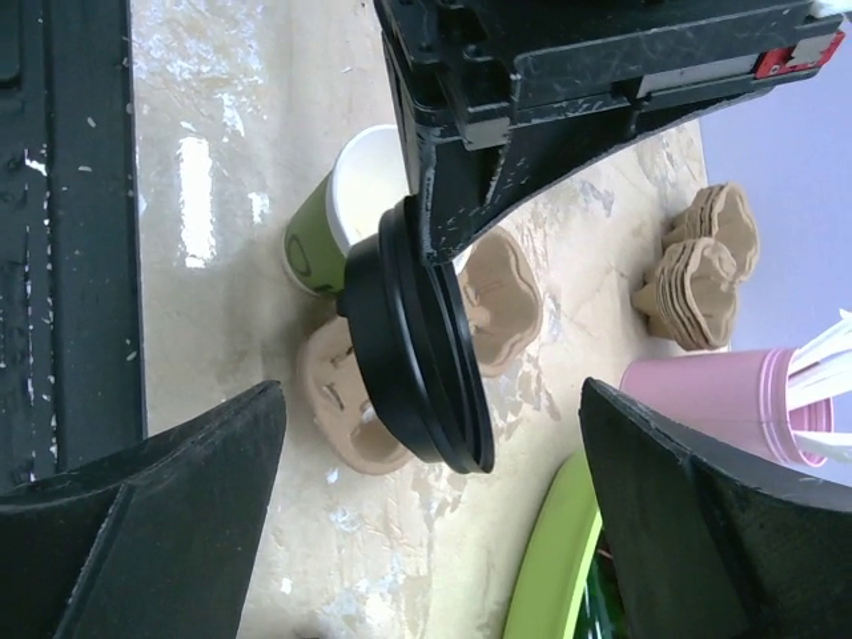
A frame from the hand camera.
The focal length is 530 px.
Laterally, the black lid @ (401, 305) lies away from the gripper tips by 11 mm to the left.
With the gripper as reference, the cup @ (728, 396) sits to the right.
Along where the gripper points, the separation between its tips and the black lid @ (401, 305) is 46 mm.
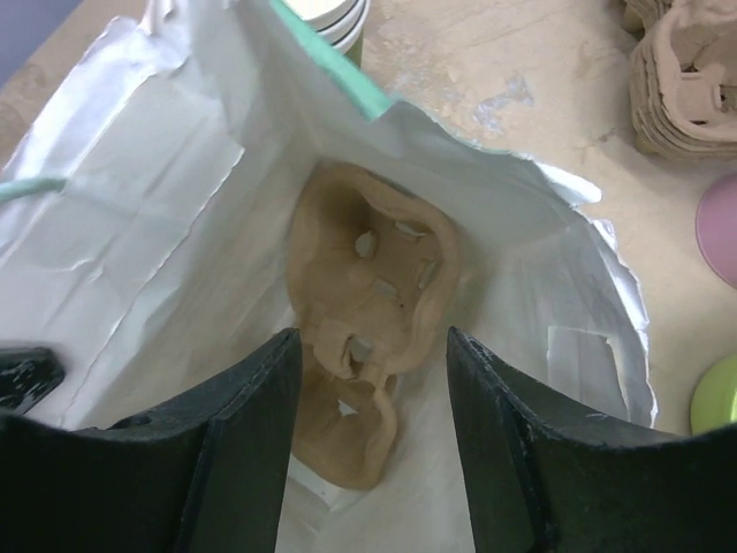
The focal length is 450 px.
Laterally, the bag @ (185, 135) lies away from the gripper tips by 58 mm to the left.
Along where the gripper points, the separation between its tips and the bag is 43 mm.
